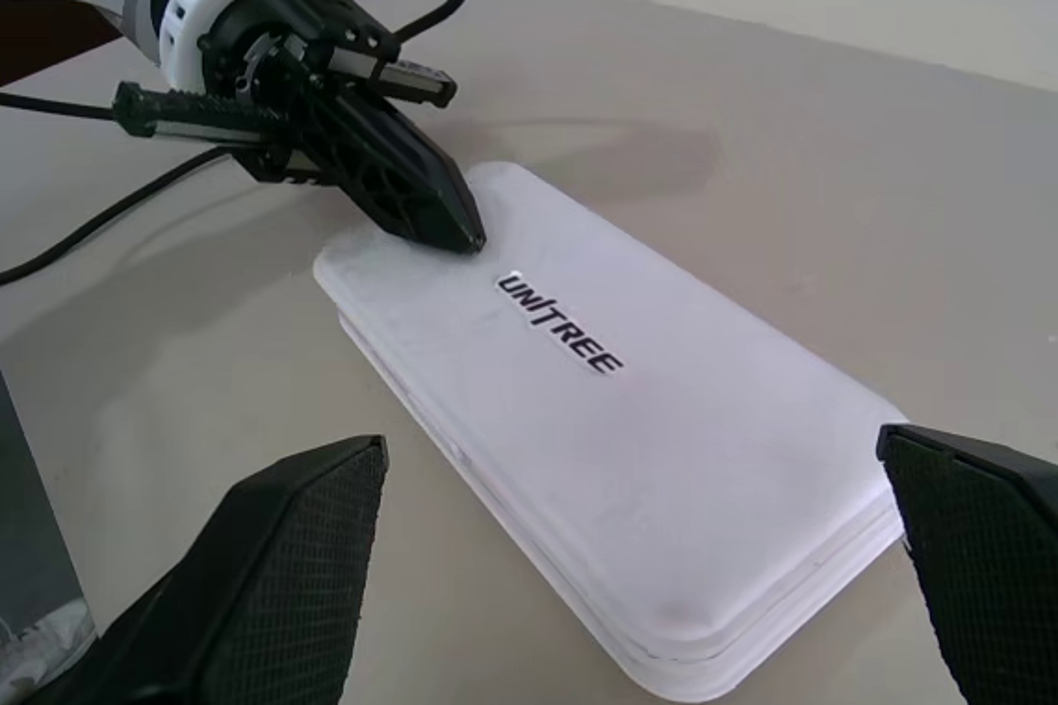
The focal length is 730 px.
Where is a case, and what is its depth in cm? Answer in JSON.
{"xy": [669, 455], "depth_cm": 18.1}
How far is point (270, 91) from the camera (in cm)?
24.5
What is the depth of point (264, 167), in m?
0.258
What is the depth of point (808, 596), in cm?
16.3
